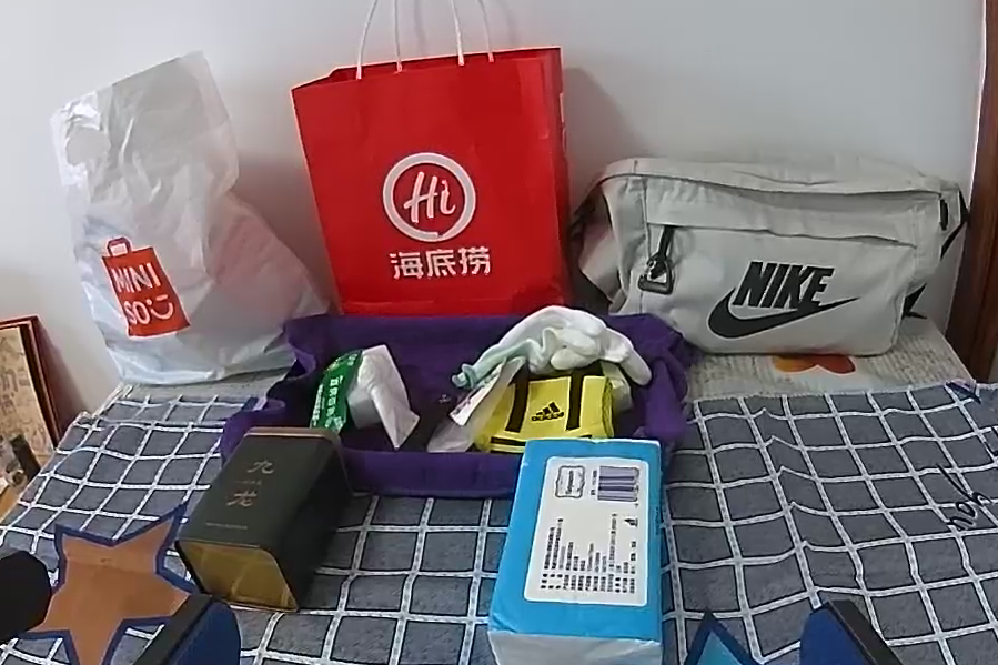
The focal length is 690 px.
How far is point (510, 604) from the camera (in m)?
0.348
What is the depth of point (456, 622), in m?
0.408
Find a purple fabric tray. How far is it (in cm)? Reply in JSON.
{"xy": [430, 348], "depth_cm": 65.6}
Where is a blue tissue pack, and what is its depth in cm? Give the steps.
Position in the image: (577, 583)
Edge pixels: (500, 565), (658, 565)
Size in pixels = 658 - 500 = 158 px
Actual size ~ 8.7 cm
Distance = focal length * actual size / size in pixels = 690 * 8.7 / 158 = 38.0 cm
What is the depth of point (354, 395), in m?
0.561
